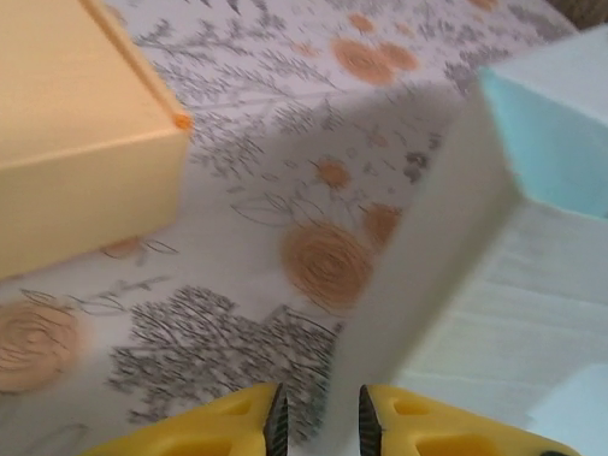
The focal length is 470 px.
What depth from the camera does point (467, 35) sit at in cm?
42.2

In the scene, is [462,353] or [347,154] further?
[347,154]

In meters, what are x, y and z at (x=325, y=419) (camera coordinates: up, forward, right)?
(-0.060, 0.146, 0.007)

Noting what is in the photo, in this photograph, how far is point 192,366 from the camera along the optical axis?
14.0 cm

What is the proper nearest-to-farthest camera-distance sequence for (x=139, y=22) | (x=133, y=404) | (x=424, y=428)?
(x=424, y=428) < (x=133, y=404) < (x=139, y=22)

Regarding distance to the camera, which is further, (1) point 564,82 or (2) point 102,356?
(2) point 102,356

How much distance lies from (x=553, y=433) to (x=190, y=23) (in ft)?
0.84

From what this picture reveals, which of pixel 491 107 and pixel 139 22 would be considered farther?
pixel 139 22

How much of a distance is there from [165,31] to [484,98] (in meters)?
0.20

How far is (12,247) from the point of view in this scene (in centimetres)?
12.6

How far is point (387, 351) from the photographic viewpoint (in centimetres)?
10.5

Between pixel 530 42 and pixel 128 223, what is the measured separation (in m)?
0.49

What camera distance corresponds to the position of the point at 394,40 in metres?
0.35

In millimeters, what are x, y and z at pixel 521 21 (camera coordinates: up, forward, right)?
(236, 528, 249)

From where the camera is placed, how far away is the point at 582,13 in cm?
67.1

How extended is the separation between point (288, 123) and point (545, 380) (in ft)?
0.55

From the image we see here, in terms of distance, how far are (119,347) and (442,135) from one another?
226 millimetres

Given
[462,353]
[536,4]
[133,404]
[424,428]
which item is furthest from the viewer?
[536,4]

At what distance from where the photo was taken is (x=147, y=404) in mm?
128

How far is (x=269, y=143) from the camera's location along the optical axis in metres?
0.22

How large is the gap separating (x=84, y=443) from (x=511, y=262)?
0.359ft

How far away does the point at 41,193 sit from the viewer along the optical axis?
11.9 centimetres

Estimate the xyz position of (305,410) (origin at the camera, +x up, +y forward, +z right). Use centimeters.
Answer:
(-5.7, 14.5, 0.0)
